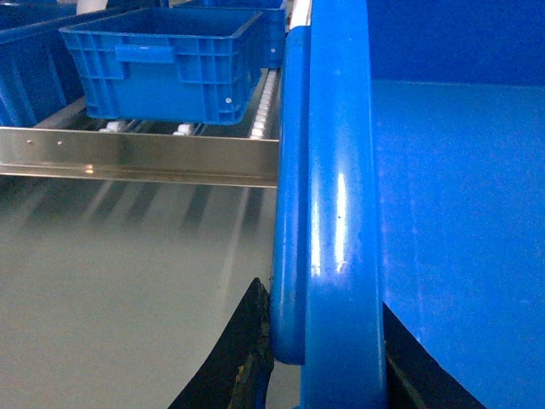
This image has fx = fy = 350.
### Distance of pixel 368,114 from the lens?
8.2 centimetres

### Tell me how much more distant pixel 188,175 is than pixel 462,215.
42.9 centimetres

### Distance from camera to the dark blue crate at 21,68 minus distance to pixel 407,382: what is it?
55.2 centimetres

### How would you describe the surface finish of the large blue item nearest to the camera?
Smooth and glossy, with bright reflections

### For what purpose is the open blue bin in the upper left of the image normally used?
Storing or transporting items

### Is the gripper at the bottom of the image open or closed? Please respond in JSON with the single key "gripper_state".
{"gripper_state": "open"}

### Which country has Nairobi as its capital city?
Kenya

